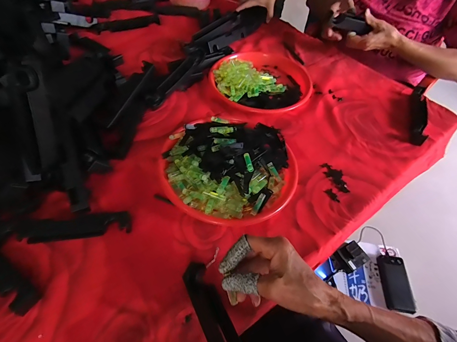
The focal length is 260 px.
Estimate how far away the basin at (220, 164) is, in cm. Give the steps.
Edge pixels: (159, 171), (297, 171)
Real size ≈ 25.5 cm
Size in the image = 297 − 159 = 138 px
Depth = focal length × real size / size in the image = 260 × 25.5 / 138 = 48.0 cm
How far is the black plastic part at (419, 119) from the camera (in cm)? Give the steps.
Edge pixels: (418, 85), (418, 146)
Real size ≈ 14.5 cm
Size in the image = 146 − 85 = 61 px
Depth = focal length × real size / size in the image = 260 × 14.5 / 61 = 61.8 cm
